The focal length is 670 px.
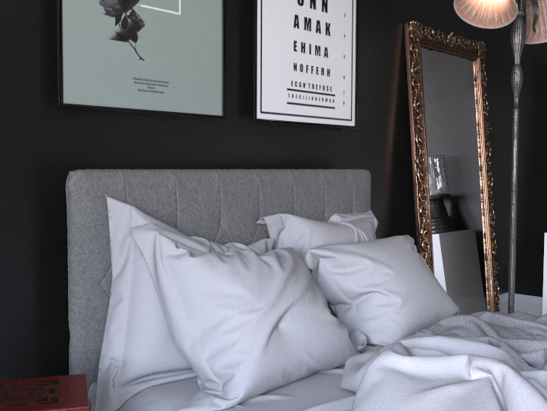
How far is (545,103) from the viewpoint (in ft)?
16.5

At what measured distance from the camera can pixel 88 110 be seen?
2.51 meters

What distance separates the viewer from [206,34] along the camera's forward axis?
2847 mm

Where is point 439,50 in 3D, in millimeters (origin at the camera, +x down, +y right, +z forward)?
(-990, 1063, 4263)

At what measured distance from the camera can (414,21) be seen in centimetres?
400

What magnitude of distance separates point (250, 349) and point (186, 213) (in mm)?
747

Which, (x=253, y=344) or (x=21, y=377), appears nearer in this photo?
(x=253, y=344)

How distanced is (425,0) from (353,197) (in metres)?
1.55

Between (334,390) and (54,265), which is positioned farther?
(54,265)

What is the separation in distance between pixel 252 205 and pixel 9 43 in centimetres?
116

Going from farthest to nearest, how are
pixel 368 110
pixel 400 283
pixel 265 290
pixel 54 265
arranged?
pixel 368 110 → pixel 400 283 → pixel 54 265 → pixel 265 290

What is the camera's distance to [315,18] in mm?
3359

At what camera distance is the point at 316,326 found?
7.52 ft

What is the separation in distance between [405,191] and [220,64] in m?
1.69

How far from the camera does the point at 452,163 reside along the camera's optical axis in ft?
14.2

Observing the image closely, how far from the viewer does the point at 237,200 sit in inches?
112

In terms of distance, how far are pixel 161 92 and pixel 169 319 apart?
0.95 m

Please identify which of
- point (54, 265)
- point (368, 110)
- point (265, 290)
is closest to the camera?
point (265, 290)

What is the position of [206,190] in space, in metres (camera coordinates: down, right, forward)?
(-0.06, -0.27, 2.74)

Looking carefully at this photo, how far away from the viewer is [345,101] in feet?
11.7

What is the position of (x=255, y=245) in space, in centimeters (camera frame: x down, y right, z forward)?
(17, -8, 280)

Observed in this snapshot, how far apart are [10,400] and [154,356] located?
601mm

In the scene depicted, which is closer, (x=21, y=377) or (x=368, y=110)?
(x=21, y=377)
